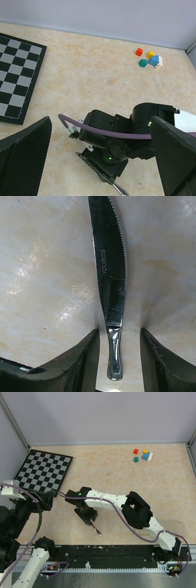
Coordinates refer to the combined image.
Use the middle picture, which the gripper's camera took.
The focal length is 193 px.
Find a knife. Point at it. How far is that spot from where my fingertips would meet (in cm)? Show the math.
Where the fingertips would meet: at (119, 330), depth ≈ 14.9 cm
Knife: at (111, 276), depth ≈ 10.5 cm
Forward = object depth − fingertip depth = 10.5 − 14.9 = -4.4 cm
Right of the fingertips ≈ -0.4 cm
Down from the fingertips ≈ -3.6 cm
Total distance = √(forward² + right² + down²) = √((-4.4)² + (-0.4)² + (-3.6)²) = 5.7 cm
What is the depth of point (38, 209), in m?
0.083
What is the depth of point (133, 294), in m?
0.119
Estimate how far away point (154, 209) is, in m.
0.081
